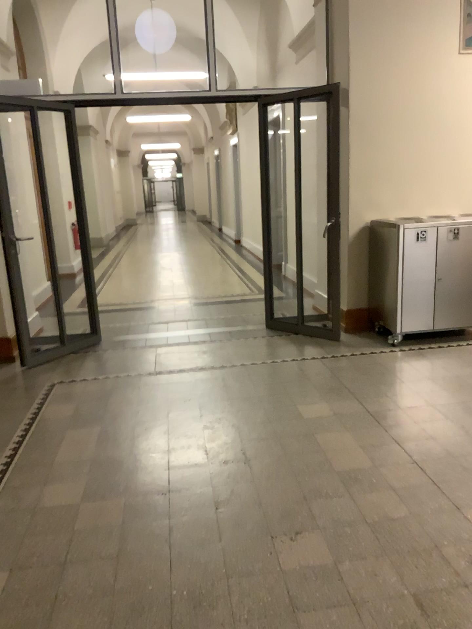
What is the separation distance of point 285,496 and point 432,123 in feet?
11.8

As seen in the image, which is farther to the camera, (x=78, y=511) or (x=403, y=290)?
(x=403, y=290)

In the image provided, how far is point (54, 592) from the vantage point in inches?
72.8

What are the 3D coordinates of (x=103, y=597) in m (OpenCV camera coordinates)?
(-0.45, 1.00, 1.81)

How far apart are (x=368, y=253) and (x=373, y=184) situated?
599 millimetres

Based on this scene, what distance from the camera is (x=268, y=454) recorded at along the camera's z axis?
8.87 ft

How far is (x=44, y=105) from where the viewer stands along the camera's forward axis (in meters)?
4.15

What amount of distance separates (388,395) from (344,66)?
2.73m

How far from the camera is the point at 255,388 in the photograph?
3598mm

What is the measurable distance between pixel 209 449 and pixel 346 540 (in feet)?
3.16

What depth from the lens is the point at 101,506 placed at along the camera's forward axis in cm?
234

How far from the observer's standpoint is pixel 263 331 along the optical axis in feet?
16.1

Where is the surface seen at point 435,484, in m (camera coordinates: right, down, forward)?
(0.89, 0.79, 2.35)

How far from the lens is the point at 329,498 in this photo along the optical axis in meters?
2.29

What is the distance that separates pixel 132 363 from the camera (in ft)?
13.8

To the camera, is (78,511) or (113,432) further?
(113,432)

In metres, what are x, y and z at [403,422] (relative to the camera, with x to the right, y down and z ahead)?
(0.94, 0.65, 2.95)

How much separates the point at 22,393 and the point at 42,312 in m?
0.90

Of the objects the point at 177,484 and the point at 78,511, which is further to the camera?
the point at 177,484

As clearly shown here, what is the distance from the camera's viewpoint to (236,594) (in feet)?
5.89

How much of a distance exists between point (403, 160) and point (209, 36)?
6.61ft

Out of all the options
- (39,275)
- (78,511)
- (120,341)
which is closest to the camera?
(78,511)

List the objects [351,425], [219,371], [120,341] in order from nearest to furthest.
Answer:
[351,425]
[219,371]
[120,341]
